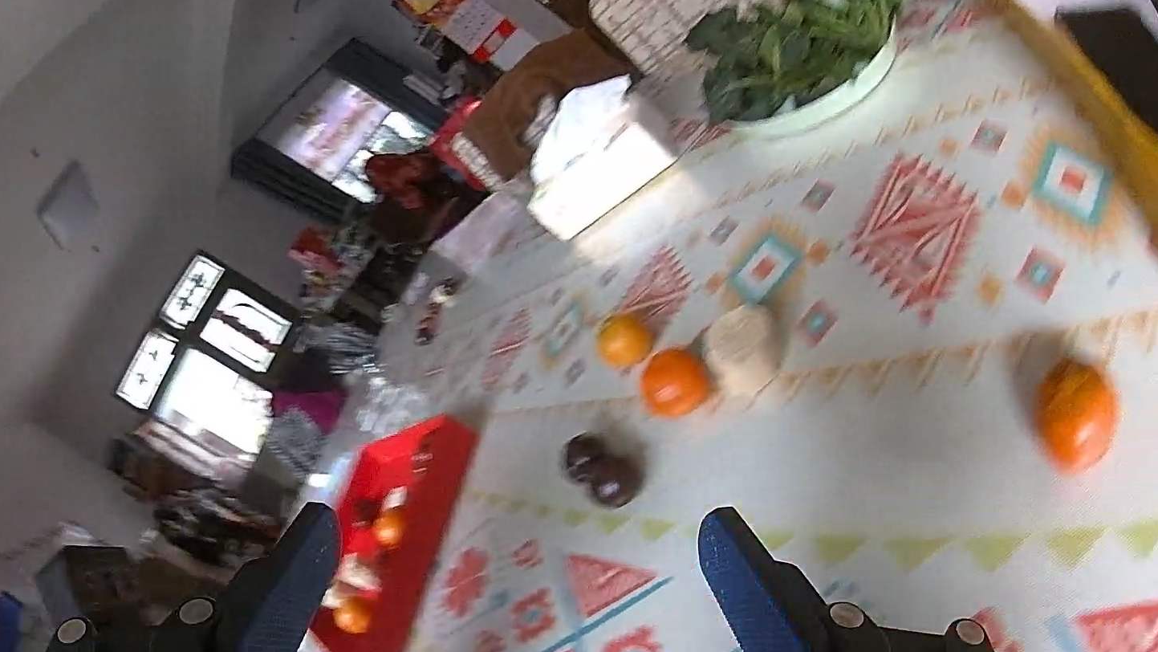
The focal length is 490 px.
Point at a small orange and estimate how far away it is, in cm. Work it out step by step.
Position in the image: (673, 381)
Edges: (659, 352), (689, 412)
Apparent span = √((689 - 659)² + (412 - 352)²) = 67 px
Actual span ≈ 3.3 cm
Distance = focal length · actual span / apparent span = 490 · 3.3 / 67 = 24.1 cm
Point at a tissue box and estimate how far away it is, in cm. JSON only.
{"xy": [633, 150], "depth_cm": 38.4}
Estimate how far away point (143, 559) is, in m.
1.98
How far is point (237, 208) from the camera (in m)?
4.94
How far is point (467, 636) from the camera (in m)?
0.29
